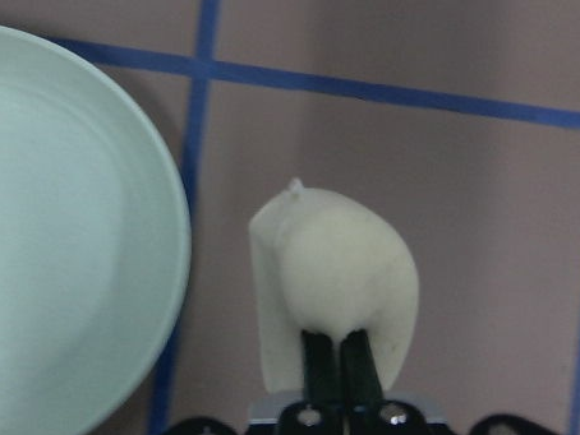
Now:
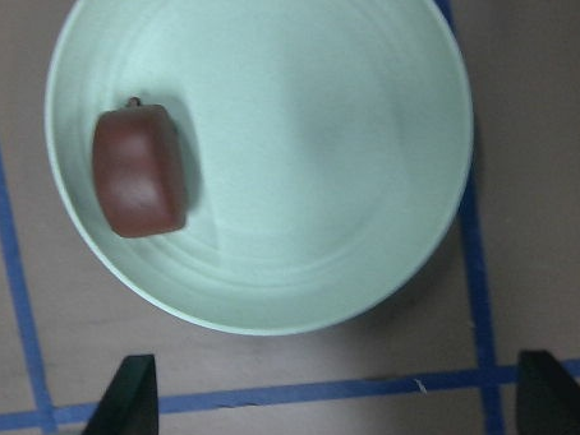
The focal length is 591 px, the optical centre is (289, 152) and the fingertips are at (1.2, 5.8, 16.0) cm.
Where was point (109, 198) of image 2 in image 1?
out of view
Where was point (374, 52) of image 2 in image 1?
[113, 197]
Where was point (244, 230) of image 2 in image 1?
out of view
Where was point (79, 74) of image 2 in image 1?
out of view
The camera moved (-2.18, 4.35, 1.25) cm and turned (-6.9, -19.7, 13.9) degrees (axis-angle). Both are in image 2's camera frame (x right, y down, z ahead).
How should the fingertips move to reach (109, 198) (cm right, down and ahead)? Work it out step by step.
In image 1: out of view, so can't triangulate
Depth ≈ 27.0 cm
Right of the camera = (x - centre x) * depth / focal length = (109 - 289) * 27.0 / 591 = -8.2 cm
Down from the camera = (y - centre y) * depth / focal length = (198 - 152) * 27.0 / 591 = 2.1 cm
From the fingertips = (right, down, depth) - fingertips = (-8.2, 2.1, 27.0) - (1.2, 5.8, 16.0) = (-9.4, -3.7, 11.0) cm
Is that point where the fingertips would close? no
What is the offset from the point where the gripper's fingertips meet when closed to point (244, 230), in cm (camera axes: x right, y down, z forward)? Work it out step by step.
In image 1: out of view, so can't triangulate
Depth ≈ 30.1 cm
Right of the camera = (x - centre x) * depth / focal length = (244 - 289) * 30.1 / 591 = -2.3 cm
Down from the camera = (y - centre y) * depth / focal length = (230 - 152) * 30.1 / 591 = 4.0 cm
From the fingertips = (right, down, depth) - fingertips = (-2.3, 4.0, 30.1) - (1.2, 5.8, 16.0) = (-3.5, -1.8, 14.1) cm
Is that point where the fingertips would close? no
